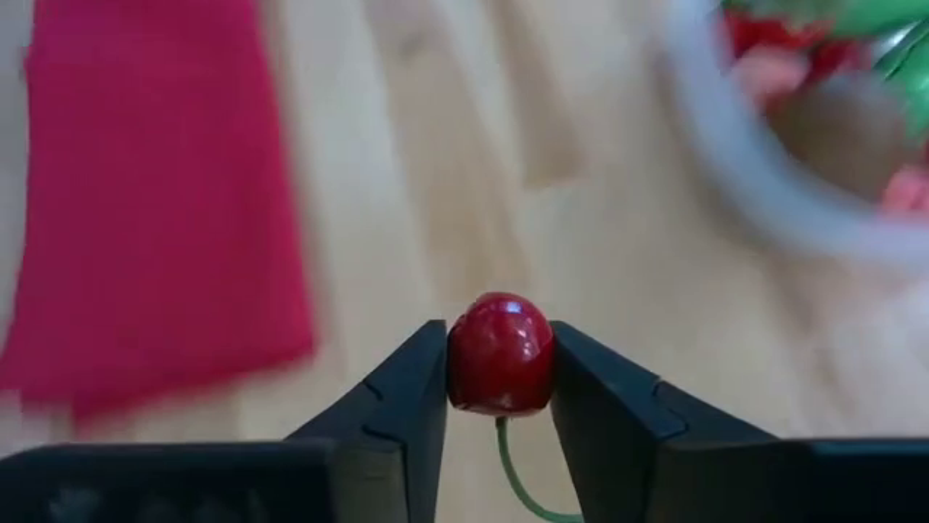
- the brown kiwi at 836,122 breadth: 0.043 m
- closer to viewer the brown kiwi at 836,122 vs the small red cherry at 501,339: The small red cherry
